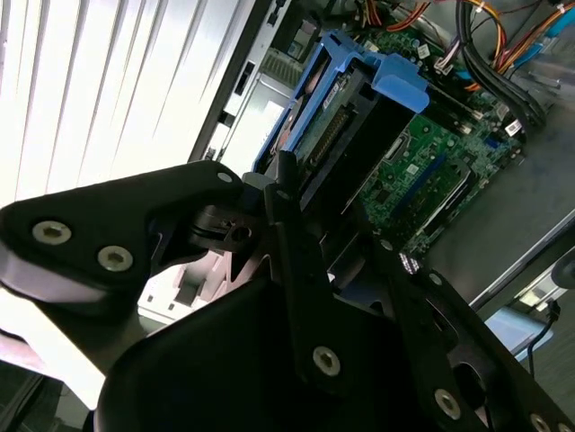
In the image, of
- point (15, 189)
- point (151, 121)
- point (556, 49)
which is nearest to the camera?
point (556, 49)

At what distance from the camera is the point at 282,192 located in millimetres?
117

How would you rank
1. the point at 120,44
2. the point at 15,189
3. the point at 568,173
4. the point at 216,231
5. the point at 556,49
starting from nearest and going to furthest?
1. the point at 216,231
2. the point at 556,49
3. the point at 568,173
4. the point at 120,44
5. the point at 15,189

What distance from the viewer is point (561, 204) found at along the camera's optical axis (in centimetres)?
34.9

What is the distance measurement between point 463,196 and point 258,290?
18.38 inches

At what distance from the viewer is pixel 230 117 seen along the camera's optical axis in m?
0.291

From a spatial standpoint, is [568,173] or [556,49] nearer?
[556,49]

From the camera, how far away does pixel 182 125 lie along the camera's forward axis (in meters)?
0.467

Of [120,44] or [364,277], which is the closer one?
[364,277]

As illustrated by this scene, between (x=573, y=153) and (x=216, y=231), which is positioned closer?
(x=216, y=231)

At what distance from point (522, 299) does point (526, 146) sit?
30.1cm

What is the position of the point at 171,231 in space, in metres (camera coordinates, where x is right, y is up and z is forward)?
(-0.031, -0.005, 0.096)

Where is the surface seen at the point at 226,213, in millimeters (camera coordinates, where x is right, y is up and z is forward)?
(-18, 0, 105)

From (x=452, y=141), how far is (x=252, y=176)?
39.5 cm

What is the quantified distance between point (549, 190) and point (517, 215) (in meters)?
0.041

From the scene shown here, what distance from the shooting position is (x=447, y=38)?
1.269 feet

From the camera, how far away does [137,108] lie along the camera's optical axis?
0.458 meters

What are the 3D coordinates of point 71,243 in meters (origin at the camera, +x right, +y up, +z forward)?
(-0.041, -0.006, 0.068)

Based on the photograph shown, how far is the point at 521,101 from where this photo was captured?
0.352 metres

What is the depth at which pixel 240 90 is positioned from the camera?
28.2cm

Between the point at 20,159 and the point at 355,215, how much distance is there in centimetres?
55.1

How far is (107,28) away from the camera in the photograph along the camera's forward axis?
1.347ft
